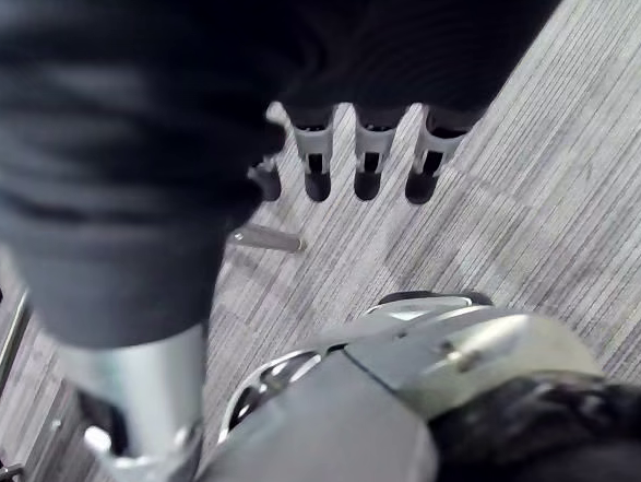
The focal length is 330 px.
Q1. How much more depth does the surface at (450, 421) have than the surface at (155, 478)?
A1. 3.8 centimeters

Q2. How much more depth does the surface at (535, 227) have than the surface at (93, 431)?
A2. 45.6 centimeters

Q3. How much more depth does the surface at (529, 339) have than the surface at (597, 471)?
A3. 6.0 centimeters

Q4. Say the depth of the surface at (79, 236).
A4. 4.7 centimeters

